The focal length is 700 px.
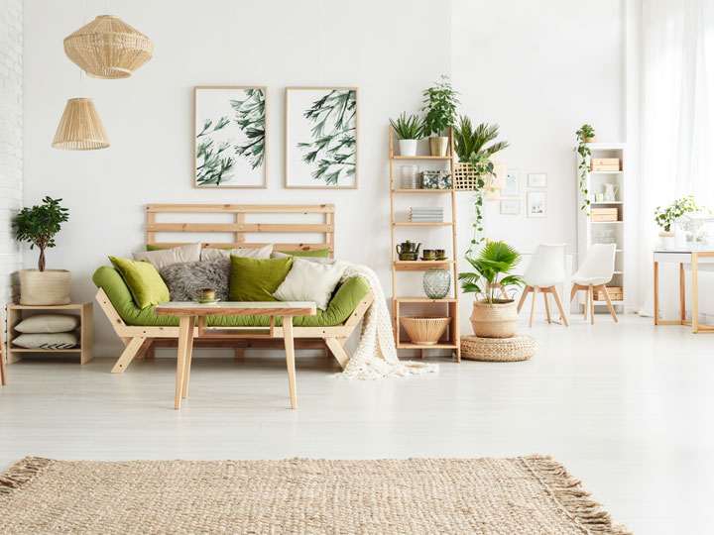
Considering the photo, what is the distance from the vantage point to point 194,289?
5.00 m

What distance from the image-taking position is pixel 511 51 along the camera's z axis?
883cm

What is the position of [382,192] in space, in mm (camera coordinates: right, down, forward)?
(201, -594, 5539)

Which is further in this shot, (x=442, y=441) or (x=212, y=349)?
(x=212, y=349)

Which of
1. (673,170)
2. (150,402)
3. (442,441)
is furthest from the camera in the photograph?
(673,170)

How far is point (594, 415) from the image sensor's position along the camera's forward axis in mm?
3475

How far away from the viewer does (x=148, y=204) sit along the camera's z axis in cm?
547

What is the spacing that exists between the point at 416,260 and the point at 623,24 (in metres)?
5.46

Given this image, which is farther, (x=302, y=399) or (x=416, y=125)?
(x=416, y=125)

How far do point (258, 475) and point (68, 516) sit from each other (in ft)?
2.10

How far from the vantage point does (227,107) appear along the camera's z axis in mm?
5473

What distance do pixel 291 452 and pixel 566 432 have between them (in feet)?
4.11

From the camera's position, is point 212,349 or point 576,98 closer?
point 212,349

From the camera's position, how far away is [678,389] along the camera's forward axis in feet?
13.6

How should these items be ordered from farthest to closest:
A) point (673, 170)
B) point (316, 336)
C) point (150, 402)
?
point (673, 170), point (316, 336), point (150, 402)

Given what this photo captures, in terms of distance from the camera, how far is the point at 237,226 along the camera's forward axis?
5.48 meters

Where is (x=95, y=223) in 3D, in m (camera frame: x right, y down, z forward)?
(-2.05, -0.35, 5.47)

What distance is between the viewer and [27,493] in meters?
2.28

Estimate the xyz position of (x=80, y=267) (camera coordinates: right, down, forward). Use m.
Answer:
(-2.17, 0.00, 5.48)

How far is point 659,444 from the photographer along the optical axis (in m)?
2.94

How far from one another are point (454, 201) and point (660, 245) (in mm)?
3621

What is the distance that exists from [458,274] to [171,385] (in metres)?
2.36

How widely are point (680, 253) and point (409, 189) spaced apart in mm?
3516
